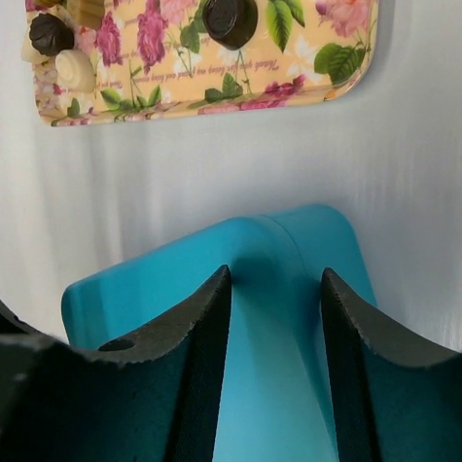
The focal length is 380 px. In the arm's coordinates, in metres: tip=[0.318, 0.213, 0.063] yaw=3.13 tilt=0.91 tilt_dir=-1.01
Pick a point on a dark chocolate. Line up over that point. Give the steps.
Dark chocolate: pixel (51, 36)
Where the gripper would land: (277, 278)
Error right in the picture ≈ -0.226 m
Error up in the picture ≈ 0.139 m
Picture right, in the arm's axes = (cos(yaw), sin(yaw)) = (cos(3.13), sin(3.13)) = (-1.000, 0.012)
Picture up, in the arm's axes = (-sin(yaw), cos(yaw)) = (-0.012, -1.000)
Move = error right × picture right + error up × picture up = -0.226 × (-1.000, 0.012) + 0.139 × (-0.012, -1.000) = (0.224, -0.142) m
Target = tip + move = (0.318, 0.213) + (0.224, -0.142) = (0.542, 0.071) m
Length of the move = √(0.224² + (-0.142)²) = 0.265 m
Lined up before moving (within 0.02 m)? 0.265 ≥ 0.02, so no
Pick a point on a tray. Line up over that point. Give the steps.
Tray: pixel (160, 68)
Where the gripper would land: (277, 278)
Error right in the picture ≈ -0.127 m
Error up in the picture ≈ 0.108 m
Picture right, in the arm's axes = (cos(yaw), sin(yaw)) = (cos(3.13), sin(3.13)) = (-1.000, 0.012)
Picture up, in the arm's axes = (-sin(yaw), cos(yaw)) = (-0.012, -1.000)
Move = error right × picture right + error up × picture up = -0.127 × (-1.000, 0.012) + 0.108 × (-0.012, -1.000) = (0.126, -0.110) m
Target = tip + move = (0.318, 0.213) + (0.126, -0.110) = (0.444, 0.103) m
Length of the move = √(0.126² + (-0.110)²) = 0.167 m
Lined up before moving (within 0.02 m)? 0.167 ≥ 0.02, so no
